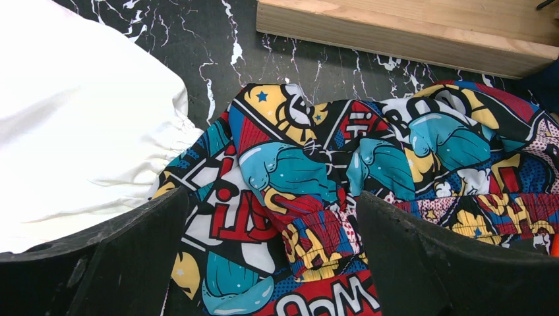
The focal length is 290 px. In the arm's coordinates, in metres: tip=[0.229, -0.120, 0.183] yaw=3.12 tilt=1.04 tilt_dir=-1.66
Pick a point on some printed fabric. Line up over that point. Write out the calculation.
Printed fabric: at (449, 149)
Where the gripper would land: (257, 199)
Offset right in the picture ≈ 0.200 m
Offset up in the picture ≈ 0.052 m
Picture right, in the arm's axes = (cos(yaw), sin(yaw)) = (cos(3.12), sin(3.12)) = (-1.000, 0.022)
Picture up, in the arm's axes = (-sin(yaw), cos(yaw)) = (-0.022, -1.000)
Move = offset right × picture right + offset up × picture up = 0.200 × (-1.000, 0.022) + 0.052 × (-0.022, -1.000) = (-0.201, -0.048) m
New position = tip + move = (0.229, -0.120) + (-0.201, -0.048) = (0.028, -0.168) m
Distance to move = √((-0.201)² + (-0.048)²) = 0.207 m
Lined up before the move (within 0.02 m)? 0.207 ≥ 0.02, so no
